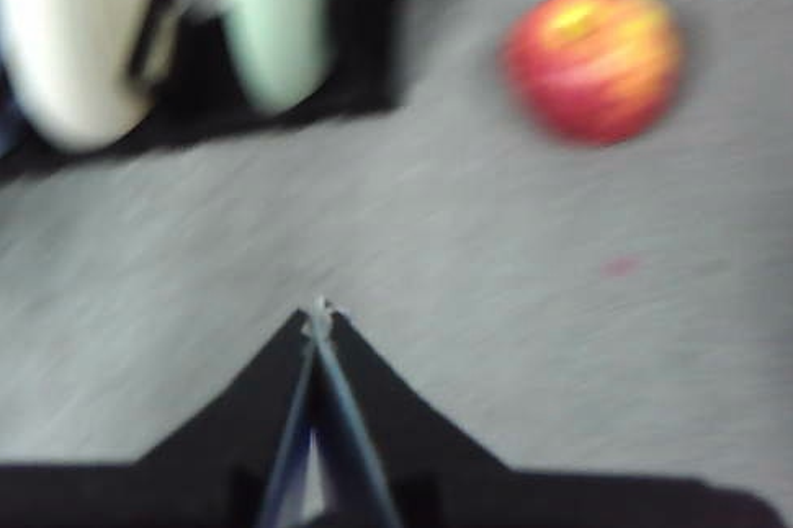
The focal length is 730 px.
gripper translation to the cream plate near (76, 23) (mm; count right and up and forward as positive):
-145, 3, 321
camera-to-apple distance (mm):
333
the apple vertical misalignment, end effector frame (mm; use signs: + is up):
2
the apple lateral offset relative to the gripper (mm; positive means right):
122
